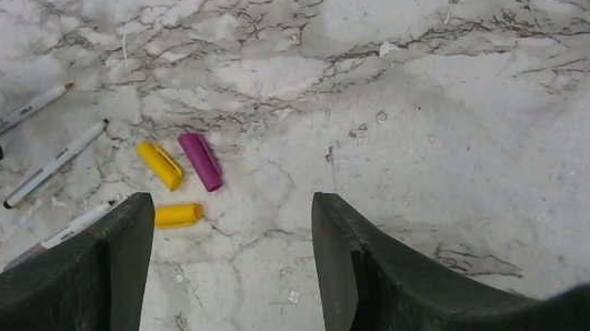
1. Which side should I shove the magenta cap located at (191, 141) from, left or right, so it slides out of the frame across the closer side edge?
right
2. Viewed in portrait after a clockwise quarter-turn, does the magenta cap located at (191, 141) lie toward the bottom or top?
top
